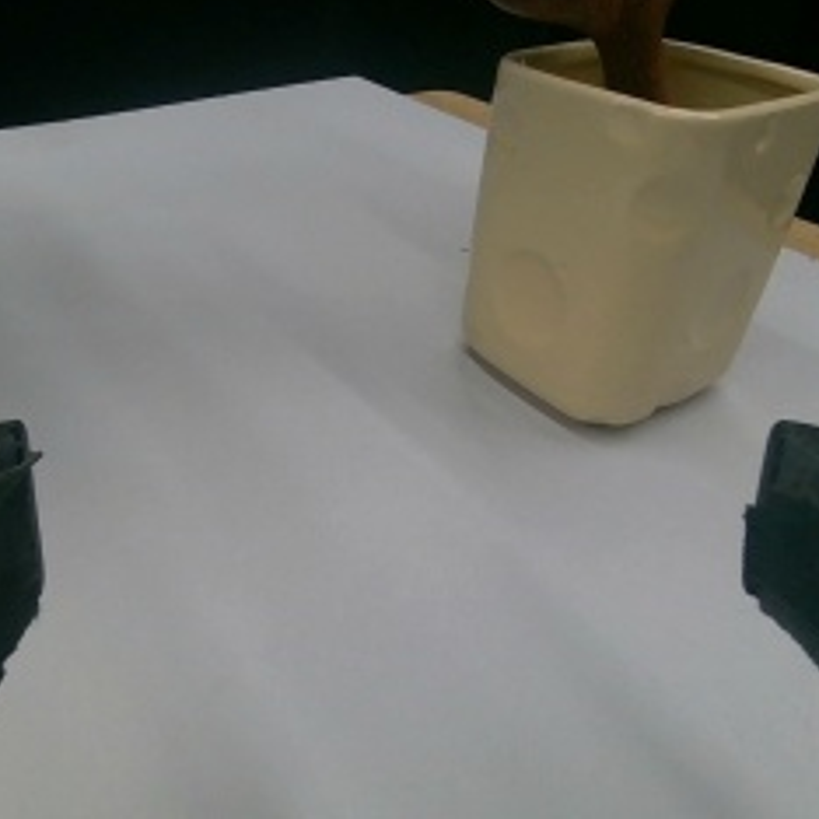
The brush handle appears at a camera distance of 9 inches.
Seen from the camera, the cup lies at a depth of 8 inches.
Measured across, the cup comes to 4 inches.
